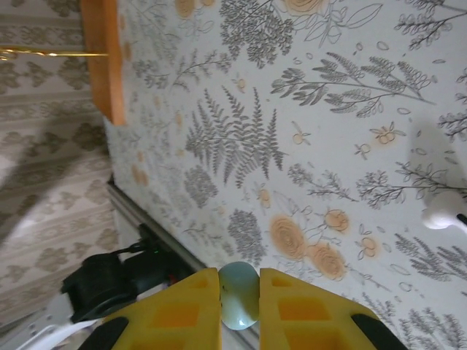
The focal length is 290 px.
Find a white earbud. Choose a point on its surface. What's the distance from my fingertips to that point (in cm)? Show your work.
Where the fingertips would meet: at (239, 283), depth ≈ 9.3 cm
White earbud: at (446, 211), depth ≈ 14.4 cm
Ahead = object depth - fingertip depth = 14.4 - 9.3 = 5.1 cm
Right of the fingertips ≈ 10.7 cm
Down from the fingertips ≈ -1.7 cm
Straight-line distance = sqrt(ahead^2 + right^2 + down^2) = sqrt(5.1^2 + 10.7^2 + (-1.7)^2) = 12.0 cm
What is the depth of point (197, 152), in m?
0.332
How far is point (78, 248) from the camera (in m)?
0.720
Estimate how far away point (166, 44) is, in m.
0.328
